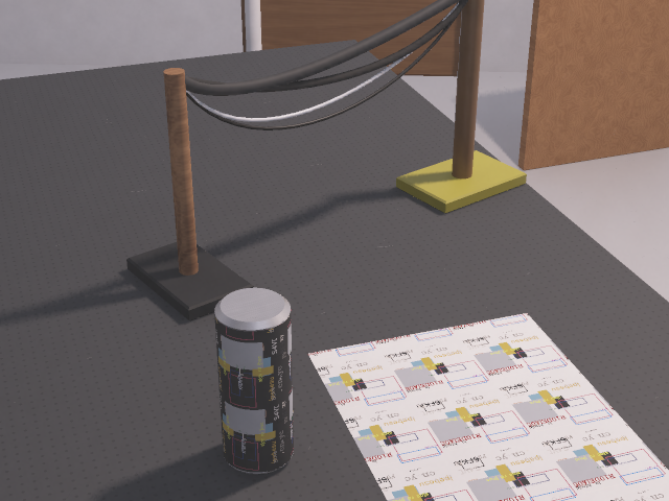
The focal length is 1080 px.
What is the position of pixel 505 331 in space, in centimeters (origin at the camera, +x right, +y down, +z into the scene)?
(15.2, 7.2, 96.3)

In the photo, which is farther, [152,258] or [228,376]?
[152,258]

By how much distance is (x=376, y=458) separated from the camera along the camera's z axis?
811mm

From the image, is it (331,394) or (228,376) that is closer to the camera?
(228,376)

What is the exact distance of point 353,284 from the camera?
103.4cm

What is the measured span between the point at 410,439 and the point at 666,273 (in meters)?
1.935

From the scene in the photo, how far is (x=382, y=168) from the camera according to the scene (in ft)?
4.151

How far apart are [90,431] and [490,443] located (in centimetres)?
31.0

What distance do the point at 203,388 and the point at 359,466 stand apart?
158 mm

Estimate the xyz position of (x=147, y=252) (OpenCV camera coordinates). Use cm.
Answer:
(-18.3, 0.2, 105.8)

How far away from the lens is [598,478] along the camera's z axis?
792 millimetres

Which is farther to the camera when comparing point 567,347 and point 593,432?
point 567,347

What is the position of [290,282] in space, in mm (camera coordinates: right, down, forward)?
(-43, 31, 1037)

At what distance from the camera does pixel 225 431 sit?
786mm

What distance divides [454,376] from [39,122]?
73.1 centimetres

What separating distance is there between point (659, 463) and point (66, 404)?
46.4 cm

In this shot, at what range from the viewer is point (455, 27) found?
1.902m

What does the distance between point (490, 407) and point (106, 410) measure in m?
0.308

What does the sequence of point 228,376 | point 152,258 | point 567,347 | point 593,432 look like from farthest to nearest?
point 152,258, point 567,347, point 593,432, point 228,376

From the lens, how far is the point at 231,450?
0.788m

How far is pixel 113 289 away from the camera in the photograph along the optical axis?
40.35 inches

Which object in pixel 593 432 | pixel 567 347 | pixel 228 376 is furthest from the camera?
pixel 567 347

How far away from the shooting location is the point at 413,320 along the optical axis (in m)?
0.978
